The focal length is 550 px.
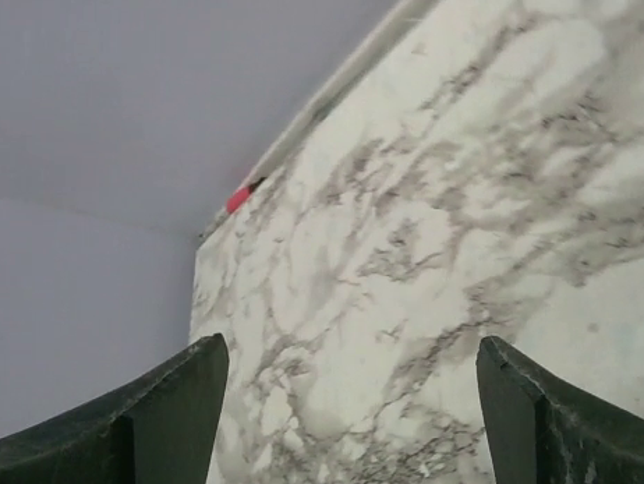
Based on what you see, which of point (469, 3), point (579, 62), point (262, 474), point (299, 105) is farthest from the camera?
point (299, 105)

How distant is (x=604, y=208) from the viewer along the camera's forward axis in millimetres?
233

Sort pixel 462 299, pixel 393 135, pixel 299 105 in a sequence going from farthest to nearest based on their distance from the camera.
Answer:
pixel 299 105
pixel 393 135
pixel 462 299

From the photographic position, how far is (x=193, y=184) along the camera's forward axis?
27.87 inches

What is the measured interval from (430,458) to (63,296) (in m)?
0.583

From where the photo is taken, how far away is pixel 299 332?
46.3 cm

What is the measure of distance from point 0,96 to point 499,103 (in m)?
0.488

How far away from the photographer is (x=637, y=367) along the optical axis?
0.666 ft

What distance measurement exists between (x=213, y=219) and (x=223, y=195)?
59mm

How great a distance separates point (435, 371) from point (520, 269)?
79mm

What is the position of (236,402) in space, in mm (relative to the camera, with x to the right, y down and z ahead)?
(-86, 162, 549)

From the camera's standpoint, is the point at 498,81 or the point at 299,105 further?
the point at 299,105

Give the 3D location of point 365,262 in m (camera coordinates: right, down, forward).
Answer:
(0.032, 0.015, 0.395)

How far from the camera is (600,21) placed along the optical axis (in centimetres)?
25.8

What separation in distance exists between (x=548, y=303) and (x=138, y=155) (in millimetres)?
528

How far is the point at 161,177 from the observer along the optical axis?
2.271 ft

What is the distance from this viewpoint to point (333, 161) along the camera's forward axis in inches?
18.62

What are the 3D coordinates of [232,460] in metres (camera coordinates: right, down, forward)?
(-0.088, 0.214, 0.529)

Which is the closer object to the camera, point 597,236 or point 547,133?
point 597,236

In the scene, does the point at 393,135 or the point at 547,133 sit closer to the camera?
the point at 547,133

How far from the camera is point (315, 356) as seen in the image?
1.406ft

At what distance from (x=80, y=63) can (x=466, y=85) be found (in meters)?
0.359

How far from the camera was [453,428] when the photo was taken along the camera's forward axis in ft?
0.928
